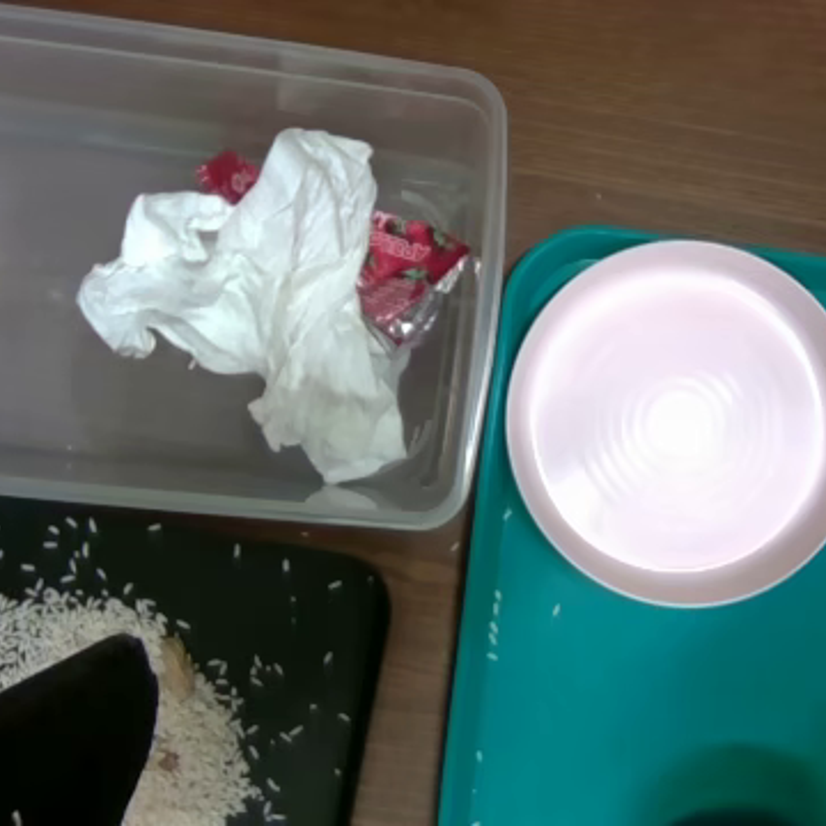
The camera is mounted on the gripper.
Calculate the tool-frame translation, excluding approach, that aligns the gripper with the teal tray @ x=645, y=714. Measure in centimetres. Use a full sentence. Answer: To line the gripper up with the teal tray @ x=645, y=714 in its own frame, it should move 6.9 cm to the right and 23.8 cm down.
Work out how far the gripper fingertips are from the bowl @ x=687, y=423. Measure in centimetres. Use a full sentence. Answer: Measured from the fingertips, the bowl @ x=687, y=423 is 31.6 cm away.
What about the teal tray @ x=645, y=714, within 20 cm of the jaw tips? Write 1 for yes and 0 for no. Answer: 0
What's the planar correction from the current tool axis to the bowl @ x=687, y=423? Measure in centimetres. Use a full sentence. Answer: To center the bowl @ x=687, y=423 on the tool axis, the gripper moves 9.2 cm to the right and 10.6 cm down.
